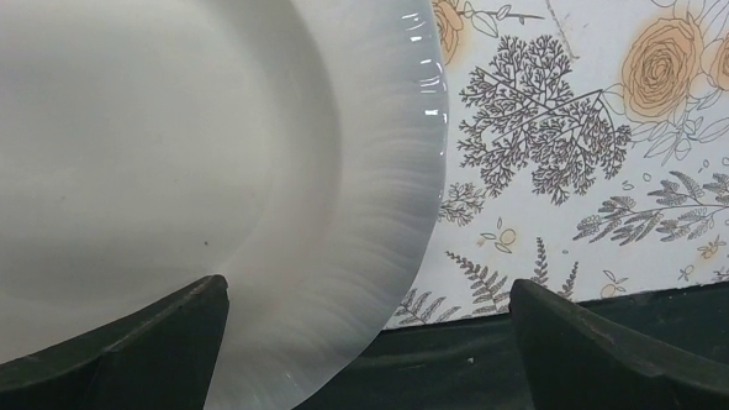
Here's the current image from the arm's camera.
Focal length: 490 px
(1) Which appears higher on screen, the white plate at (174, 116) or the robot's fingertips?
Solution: The white plate at (174, 116).
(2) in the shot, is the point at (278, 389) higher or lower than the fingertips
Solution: Lower.
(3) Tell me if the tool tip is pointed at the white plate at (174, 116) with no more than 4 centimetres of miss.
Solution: Nope.
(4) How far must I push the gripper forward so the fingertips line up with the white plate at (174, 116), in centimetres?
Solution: 2.8 centimetres.
